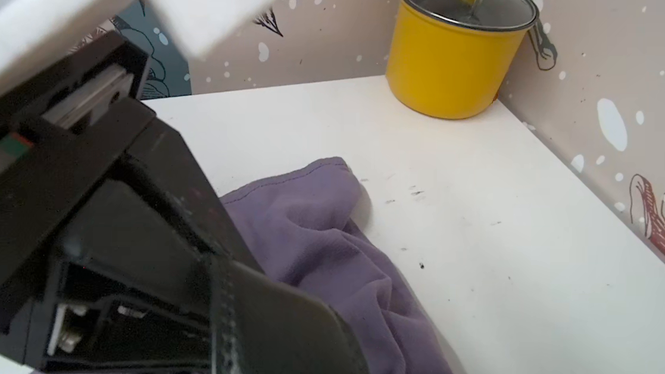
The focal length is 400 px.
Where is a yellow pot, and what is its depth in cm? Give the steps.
Pixel: (447, 51)
Edges: (399, 5), (507, 72)
Apparent size = sqrt((507 - 399)^2 + (72 - 5)^2) = 127 px
Actual size ≈ 16.0 cm
Distance from the camera = focal length * actual size / apparent size = 400 * 16.0 / 127 = 50.4 cm
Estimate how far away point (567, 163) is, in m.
0.555
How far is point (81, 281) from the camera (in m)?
0.094
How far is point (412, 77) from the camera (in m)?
0.529
